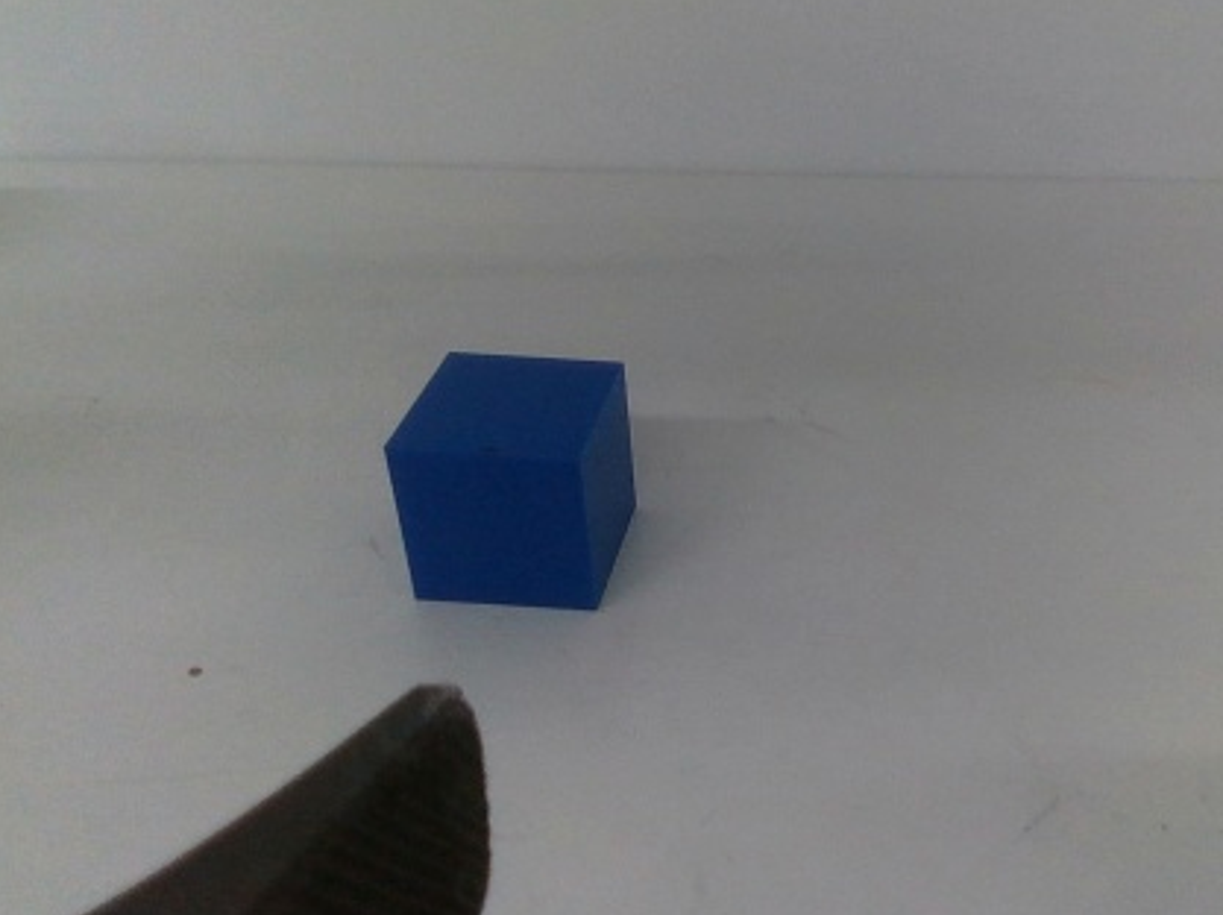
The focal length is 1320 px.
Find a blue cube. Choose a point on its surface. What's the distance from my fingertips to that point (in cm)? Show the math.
Where the fingertips would meet: at (883, 786), depth ≈ 11.9 cm
Blue cube: at (511, 482), depth ≈ 33.8 cm
Ahead = object depth − fingertip depth = 33.8 − 11.9 = 21.9 cm
Right of the fingertips ≈ -8.1 cm
Down from the fingertips ≈ -1.8 cm
Distance = √(ahead² + right² + down²) = √(21.9² + (-8.1)² + (-1.8)²) = 23.4 cm
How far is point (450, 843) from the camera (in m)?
0.106
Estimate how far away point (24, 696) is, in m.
0.331
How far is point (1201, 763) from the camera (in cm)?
31.7
